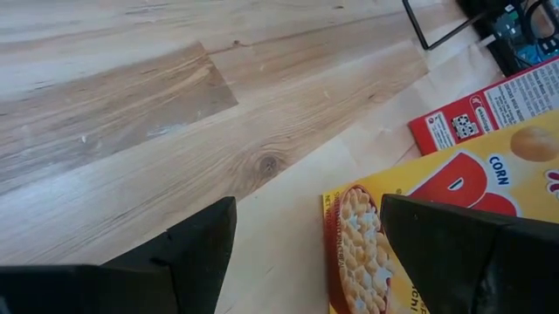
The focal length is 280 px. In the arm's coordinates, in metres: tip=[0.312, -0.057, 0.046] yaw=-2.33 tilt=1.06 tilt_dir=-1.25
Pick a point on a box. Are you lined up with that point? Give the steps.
Box: pixel (493, 174)
Where the gripper would land if lowered straight down: (255, 229)
Offset right in the image ≈ 0.037 m
Offset up in the image ≈ 0.005 m
Image right, in the arm's axes = (cos(yaw), sin(yaw)) = (cos(-2.33), sin(-2.33)) = (-0.688, -0.725)
Image up, in the arm's axes = (-sin(yaw), cos(yaw)) = (0.725, -0.688)
Move = offset right * image right + offset up * image up = 0.037 * (-0.688, -0.725) + 0.005 * (0.725, -0.688) = (-0.022, -0.030) m
New position = tip + move = (0.312, -0.057) + (-0.022, -0.030) = (0.290, -0.087) m
Length of the move = sqrt((-0.022)^2 + (-0.030)^2) = 0.037 m
Lined up (within 0.02 m)? 0.037 >= 0.02, so no
